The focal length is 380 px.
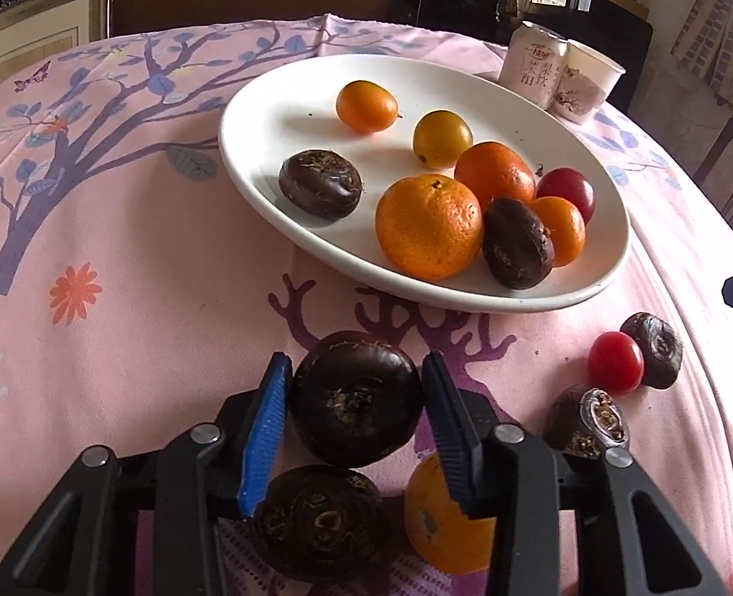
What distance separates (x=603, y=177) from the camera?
0.219 m

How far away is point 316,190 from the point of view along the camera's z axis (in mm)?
163

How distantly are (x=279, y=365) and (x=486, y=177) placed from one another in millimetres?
134

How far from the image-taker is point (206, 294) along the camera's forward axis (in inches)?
6.08

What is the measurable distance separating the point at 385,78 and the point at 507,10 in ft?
8.229

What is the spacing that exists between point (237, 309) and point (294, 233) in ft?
0.146

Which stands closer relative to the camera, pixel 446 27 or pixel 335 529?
pixel 335 529

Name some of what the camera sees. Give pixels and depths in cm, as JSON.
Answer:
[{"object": "pink tablecloth", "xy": [127, 247], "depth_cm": 16.0}, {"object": "white plate", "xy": [274, 112], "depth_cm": 22.1}, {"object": "dark round fruit", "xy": [357, 407], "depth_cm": 10.6}]

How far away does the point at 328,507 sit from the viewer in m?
0.092

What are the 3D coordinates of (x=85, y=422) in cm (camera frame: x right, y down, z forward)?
(-10.8, 5.1, 11.1)

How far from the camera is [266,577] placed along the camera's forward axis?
0.318 ft

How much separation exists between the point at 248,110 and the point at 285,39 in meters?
0.224

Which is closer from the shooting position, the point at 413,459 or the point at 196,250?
the point at 413,459

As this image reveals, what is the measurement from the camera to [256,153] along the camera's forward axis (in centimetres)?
19.0

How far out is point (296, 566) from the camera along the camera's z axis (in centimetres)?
8.5

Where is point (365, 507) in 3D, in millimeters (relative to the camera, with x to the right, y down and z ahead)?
(0, 60, 96)

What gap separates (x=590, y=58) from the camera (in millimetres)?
278

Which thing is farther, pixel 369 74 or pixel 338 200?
pixel 369 74
